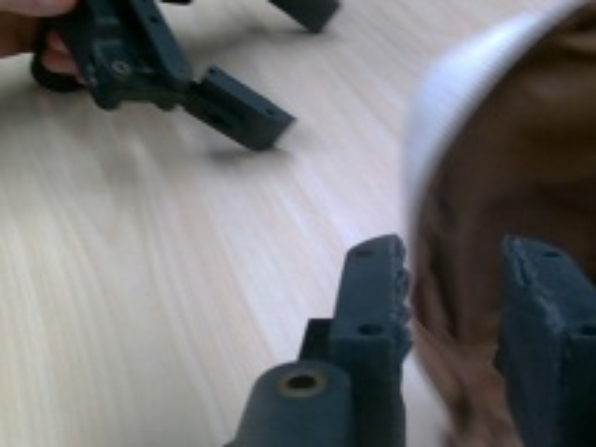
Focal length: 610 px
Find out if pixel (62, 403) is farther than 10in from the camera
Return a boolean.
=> False
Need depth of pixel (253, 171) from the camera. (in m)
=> The depth of pixel (253, 171) is 0.273m.
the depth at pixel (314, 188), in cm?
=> Pixel (314, 188) sits 25.9cm from the camera.
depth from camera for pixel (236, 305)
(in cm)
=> The distance from the camera to pixel (236, 305) is 22.7cm.
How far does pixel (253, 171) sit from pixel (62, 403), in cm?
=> Pixel (253, 171) lies at a distance from pixel (62, 403) of about 11.7cm.
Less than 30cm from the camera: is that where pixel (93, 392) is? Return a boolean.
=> True
